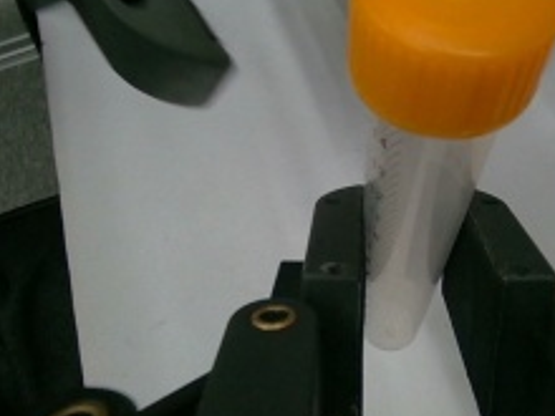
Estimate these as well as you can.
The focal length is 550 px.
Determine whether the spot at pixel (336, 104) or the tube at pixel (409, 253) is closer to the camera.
tube at pixel (409, 253)
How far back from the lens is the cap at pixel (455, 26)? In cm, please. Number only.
4.0
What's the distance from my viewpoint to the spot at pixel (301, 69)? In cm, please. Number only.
25.5
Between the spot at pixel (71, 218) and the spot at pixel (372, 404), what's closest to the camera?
spot at pixel (372, 404)
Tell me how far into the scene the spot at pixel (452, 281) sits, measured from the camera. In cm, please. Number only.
9.1
